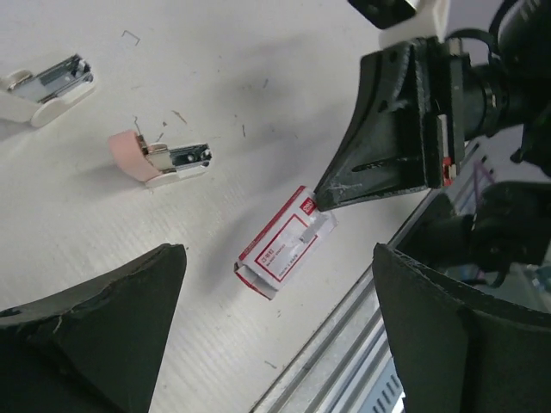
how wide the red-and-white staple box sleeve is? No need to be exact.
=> 4 centimetres
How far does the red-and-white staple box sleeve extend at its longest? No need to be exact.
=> 7 centimetres
